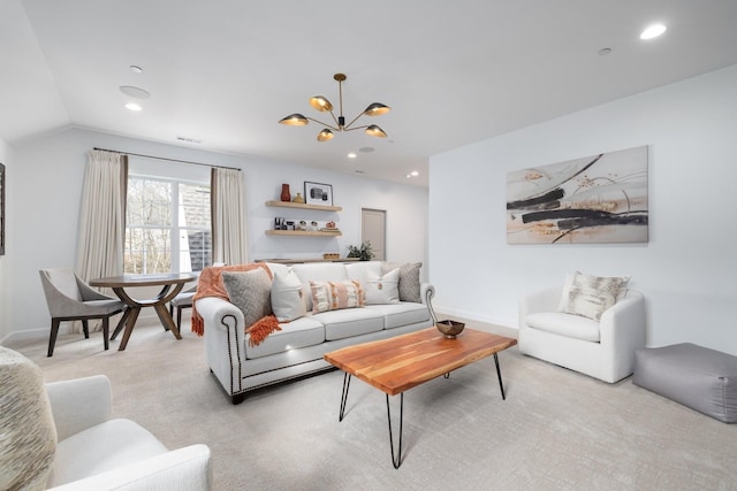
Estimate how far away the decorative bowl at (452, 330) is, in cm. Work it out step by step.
Opposite edges: (435, 323), (464, 329)
Actual span ≈ 22.3 cm
Span in pixels = √((464 - 435)² + (329 - 323)²) = 30 px
Focal length ≈ 320 px
Depth = focal length × actual span / span in pixels = 320 × 22.3 / 30 = 237.9 cm
